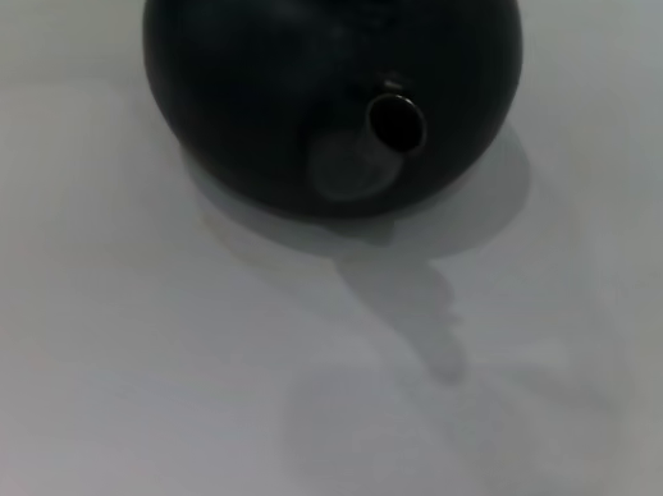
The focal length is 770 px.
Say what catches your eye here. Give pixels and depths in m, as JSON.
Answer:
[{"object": "teapot", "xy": [274, 77], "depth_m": 0.227}]

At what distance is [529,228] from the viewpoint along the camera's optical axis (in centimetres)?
29.5

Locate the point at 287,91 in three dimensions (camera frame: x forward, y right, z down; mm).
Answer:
(226, -13, -45)

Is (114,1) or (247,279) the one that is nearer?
(247,279)

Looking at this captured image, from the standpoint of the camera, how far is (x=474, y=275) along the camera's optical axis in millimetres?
274

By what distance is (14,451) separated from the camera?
0.208 meters

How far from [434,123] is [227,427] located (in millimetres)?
111

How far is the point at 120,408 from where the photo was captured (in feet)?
0.725

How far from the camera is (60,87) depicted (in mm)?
319

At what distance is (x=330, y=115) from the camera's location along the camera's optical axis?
0.712 feet

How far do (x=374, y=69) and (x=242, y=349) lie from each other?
0.093 meters

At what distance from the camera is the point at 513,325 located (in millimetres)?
260

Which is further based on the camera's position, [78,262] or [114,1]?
[114,1]

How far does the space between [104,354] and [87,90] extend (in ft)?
0.440

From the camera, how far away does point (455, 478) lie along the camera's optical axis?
0.219 m

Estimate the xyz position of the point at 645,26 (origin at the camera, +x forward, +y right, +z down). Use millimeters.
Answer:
(412, 163, -115)

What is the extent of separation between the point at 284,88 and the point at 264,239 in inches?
2.56
